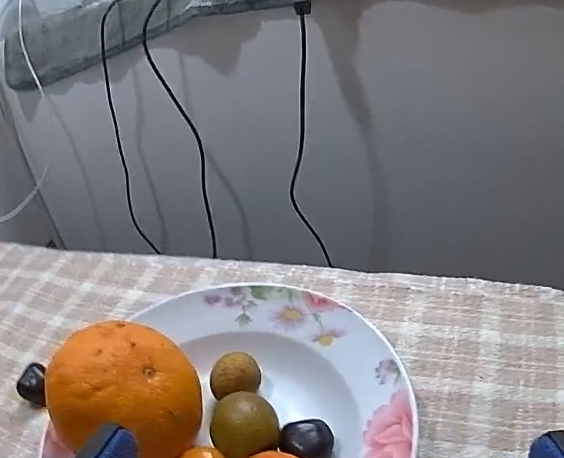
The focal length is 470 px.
> Of the two, the spot at <103, 379> and the spot at <547, 352>, which one is farther back? Return JSON.
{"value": "spot at <547, 352>"}
> What margin of depth does the spot at <163, 90> have over the spot at <162, 322>? Give it in cm. Return JSON.
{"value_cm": 23.5}
> Compare the depth of the spot at <76, 182> and the spot at <139, 24>. Which is farther? Return JSON.
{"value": "spot at <76, 182>"}
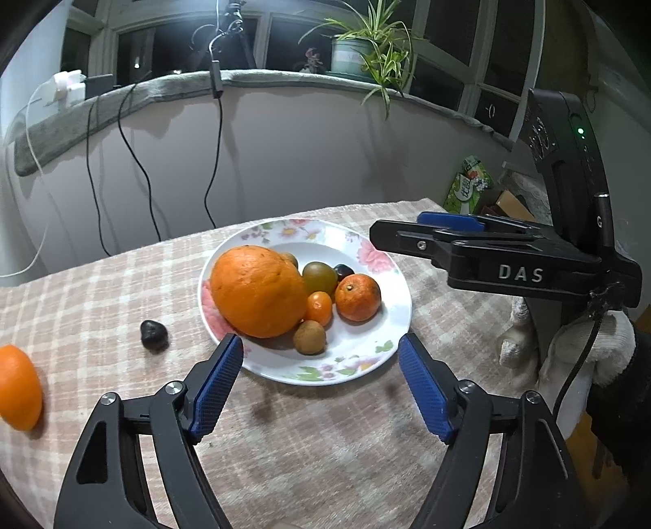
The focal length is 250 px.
> Of the two, the spot at <486, 124> and the spot at <357, 315>, which one is farther back? Return JSON.
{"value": "spot at <486, 124>"}
> What margin of depth does the spot at <287, 177> have over the spot at <216, 322>? Give it in cm. Return JSON.
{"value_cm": 32.0}
> Compare the depth of the spot at <352, 296> and the spot at <296, 105>. Which is farther? Return JSON.
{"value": "spot at <296, 105>"}
